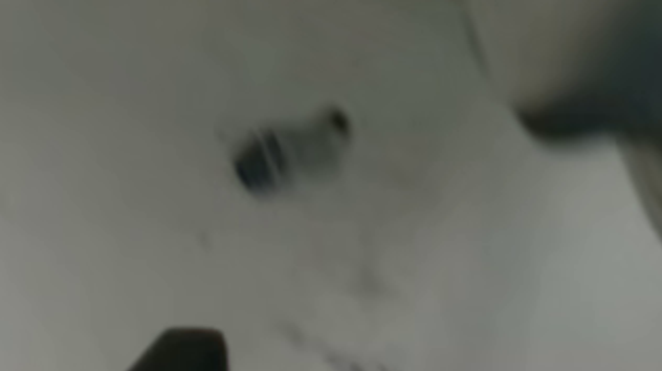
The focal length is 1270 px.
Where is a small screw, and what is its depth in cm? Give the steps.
Location: (294, 151)
Edge pixels: (236, 172), (350, 131)
Span in pixels = sqrt((350 - 236)^2 + (172 - 131)^2) = 121 px
Real span ≈ 2.0 cm
Depth = focal length * real span / span in pixels = 1270 * 2.0 / 121 = 21.0 cm
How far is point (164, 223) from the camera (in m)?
0.206
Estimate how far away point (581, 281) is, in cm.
19.3
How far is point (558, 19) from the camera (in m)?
0.092
